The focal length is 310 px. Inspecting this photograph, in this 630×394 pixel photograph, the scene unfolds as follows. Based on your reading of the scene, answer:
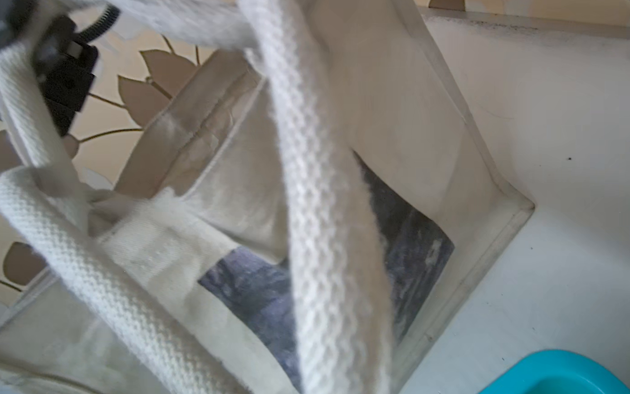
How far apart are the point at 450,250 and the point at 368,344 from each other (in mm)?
226

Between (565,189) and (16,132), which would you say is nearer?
(16,132)

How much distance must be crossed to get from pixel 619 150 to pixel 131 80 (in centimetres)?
72.9

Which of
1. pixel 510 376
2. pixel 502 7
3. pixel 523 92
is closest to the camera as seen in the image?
pixel 510 376

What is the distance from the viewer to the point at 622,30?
34.4cm

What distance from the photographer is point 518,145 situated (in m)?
0.344

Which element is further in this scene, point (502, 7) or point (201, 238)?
point (502, 7)

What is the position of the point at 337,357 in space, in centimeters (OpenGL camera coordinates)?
(0.5, -3.0, -6.1)

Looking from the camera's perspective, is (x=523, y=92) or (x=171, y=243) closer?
(x=171, y=243)

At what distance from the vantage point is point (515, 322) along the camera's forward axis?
0.266m

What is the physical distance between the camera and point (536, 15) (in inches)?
16.97

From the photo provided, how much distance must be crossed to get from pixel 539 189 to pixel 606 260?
0.089 meters

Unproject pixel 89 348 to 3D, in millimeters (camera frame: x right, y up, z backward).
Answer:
(-137, -87, -207)

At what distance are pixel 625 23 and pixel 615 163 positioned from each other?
208mm

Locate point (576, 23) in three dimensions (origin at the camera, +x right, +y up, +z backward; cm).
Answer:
(36.5, 22.7, -38.4)

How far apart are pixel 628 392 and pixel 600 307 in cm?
12.4

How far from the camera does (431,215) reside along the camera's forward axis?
0.234 m

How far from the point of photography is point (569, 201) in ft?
0.930

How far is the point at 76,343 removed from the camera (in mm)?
204

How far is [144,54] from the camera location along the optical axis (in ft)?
1.931

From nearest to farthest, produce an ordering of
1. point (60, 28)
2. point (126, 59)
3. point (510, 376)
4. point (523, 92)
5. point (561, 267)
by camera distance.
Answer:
point (60, 28), point (510, 376), point (561, 267), point (523, 92), point (126, 59)

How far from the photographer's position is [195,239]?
180mm

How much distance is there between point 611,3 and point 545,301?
0.367 m
